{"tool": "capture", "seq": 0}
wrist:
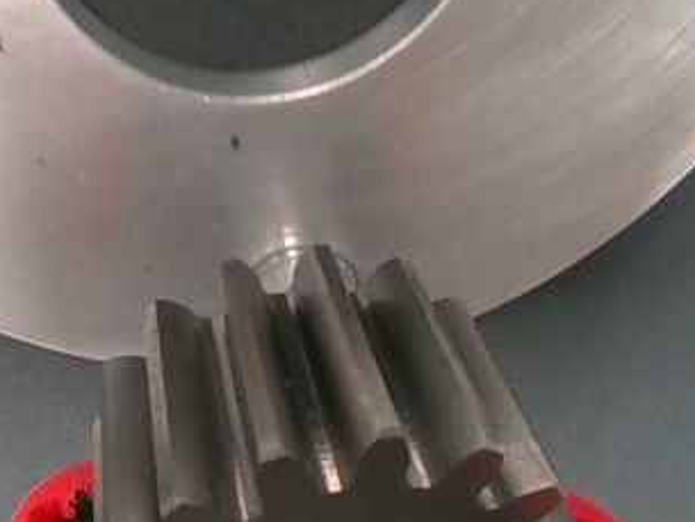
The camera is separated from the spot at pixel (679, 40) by eleven centimetres.
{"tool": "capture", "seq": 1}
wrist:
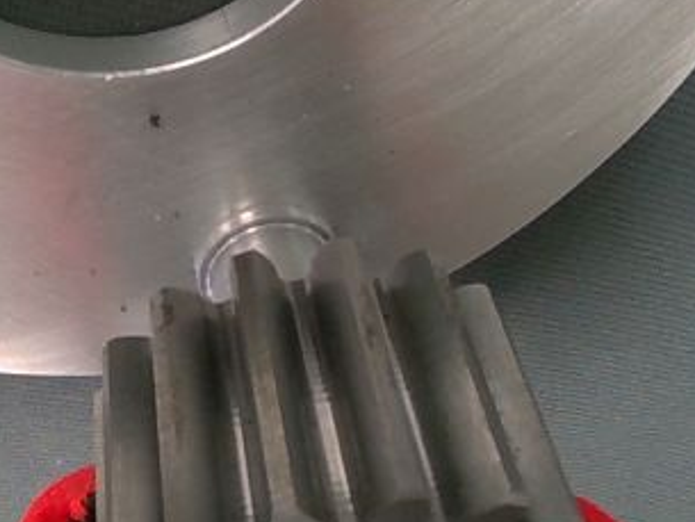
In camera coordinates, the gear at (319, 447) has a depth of seven centimetres.
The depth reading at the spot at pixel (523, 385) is seven centimetres.
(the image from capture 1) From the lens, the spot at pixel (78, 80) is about eight centimetres away.
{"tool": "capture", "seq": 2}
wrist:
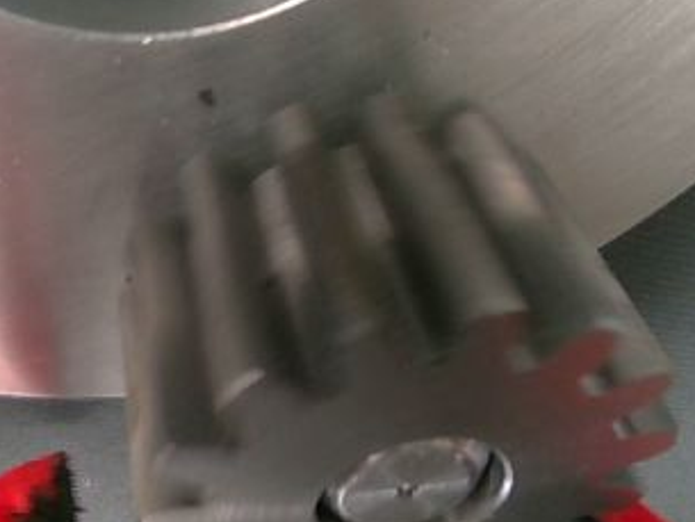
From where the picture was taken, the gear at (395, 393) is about seven centimetres away.
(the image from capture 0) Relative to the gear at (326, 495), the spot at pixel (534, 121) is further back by four centimetres.
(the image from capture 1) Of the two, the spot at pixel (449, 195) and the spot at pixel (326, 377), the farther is the spot at pixel (449, 195).
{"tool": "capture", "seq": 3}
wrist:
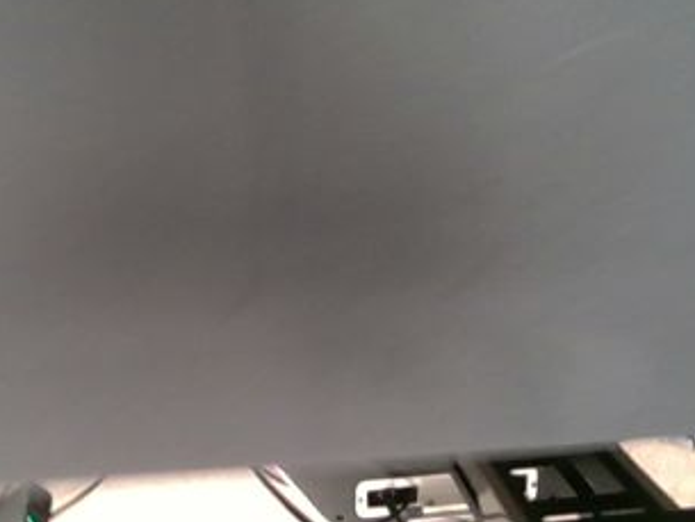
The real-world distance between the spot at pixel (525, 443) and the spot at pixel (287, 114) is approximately twelve centimetres.
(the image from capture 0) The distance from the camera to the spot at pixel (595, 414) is sixteen centimetres.
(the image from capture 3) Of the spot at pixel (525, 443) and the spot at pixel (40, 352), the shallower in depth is the spot at pixel (40, 352).
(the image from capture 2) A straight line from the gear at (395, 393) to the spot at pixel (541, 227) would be two centimetres long.
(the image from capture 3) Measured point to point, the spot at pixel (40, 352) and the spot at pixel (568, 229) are thirteen centimetres apart.
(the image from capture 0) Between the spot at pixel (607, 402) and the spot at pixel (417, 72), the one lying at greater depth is the spot at pixel (607, 402).
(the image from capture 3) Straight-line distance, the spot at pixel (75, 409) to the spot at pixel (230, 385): four centimetres.
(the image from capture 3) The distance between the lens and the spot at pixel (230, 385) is twenty-three centimetres.
